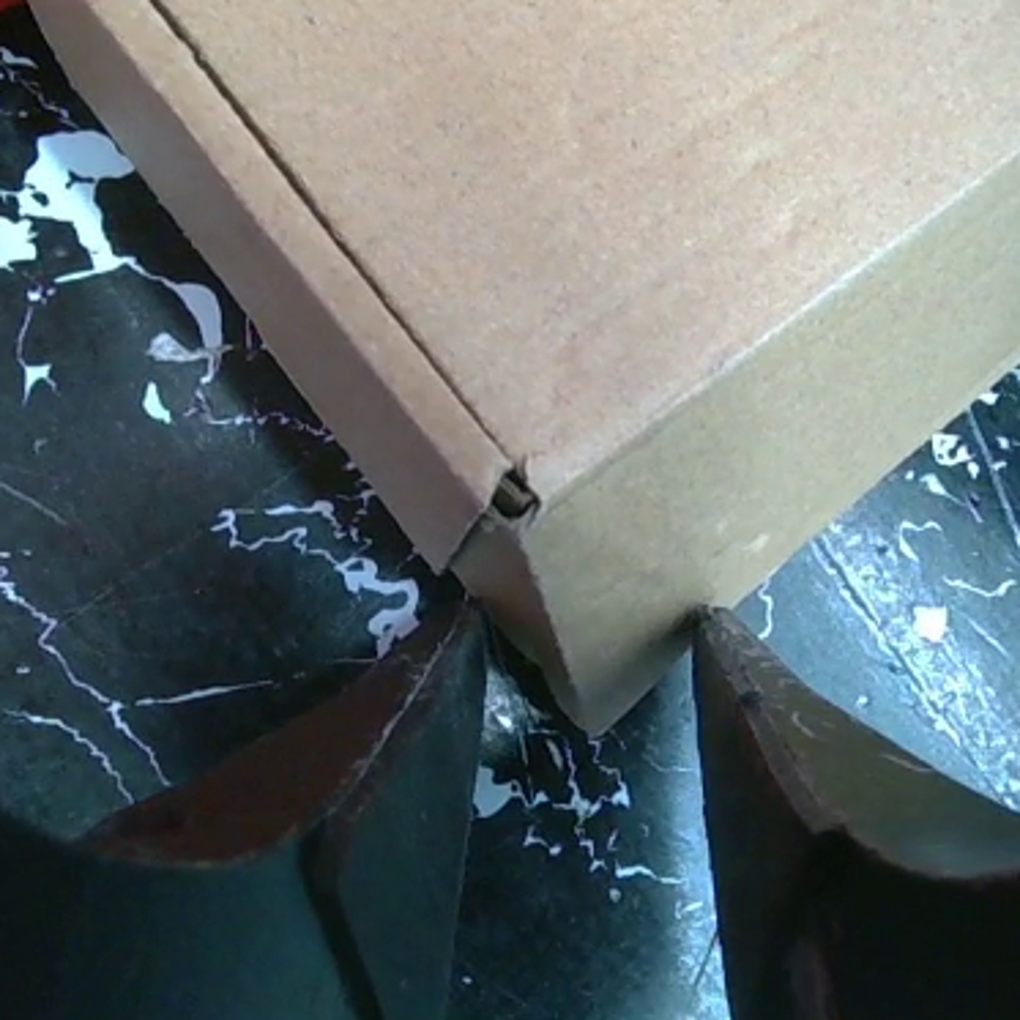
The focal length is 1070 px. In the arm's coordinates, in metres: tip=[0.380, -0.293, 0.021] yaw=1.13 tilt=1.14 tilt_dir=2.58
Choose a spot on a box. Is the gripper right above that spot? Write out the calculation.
Box: pixel (638, 173)
Spot straight below the gripper: (583, 635)
Offset right in the image ≈ -0.006 m, after correcting for the viewing angle (in raw pixels, the point is right of the landing spot)
Offset up in the image ≈ 0.045 m
Image right, in the arm's axes = (cos(yaw), sin(yaw)) = (cos(1.13), sin(1.13)) = (0.427, 0.904)
Image up, in the arm's axes = (-sin(yaw), cos(yaw)) = (-0.904, 0.427)
Move = offset right * image right + offset up * image up = -0.006 * (0.427, 0.904) + 0.045 * (-0.904, 0.427) = (-0.043, 0.014) m
New position = tip + move = (0.380, -0.293) + (-0.043, 0.014) = (0.337, -0.279) m
Length of the move = sqrt((-0.043)^2 + 0.014^2) = 0.045 m
Lined up (within 0.02 m)? 0.045 >= 0.02, so no
